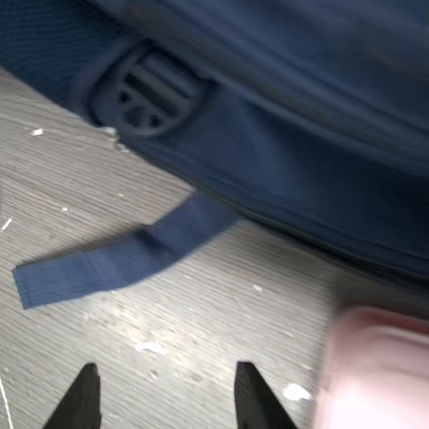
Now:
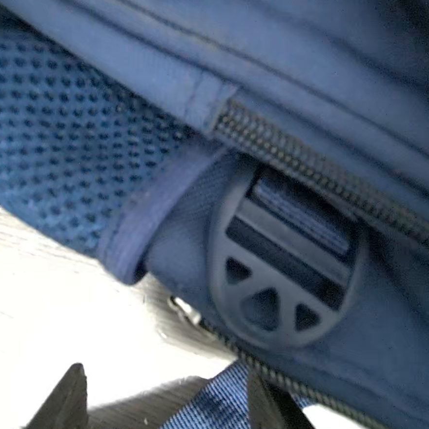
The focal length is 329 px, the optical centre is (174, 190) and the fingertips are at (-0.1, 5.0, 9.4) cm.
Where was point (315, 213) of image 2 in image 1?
[179, 75]
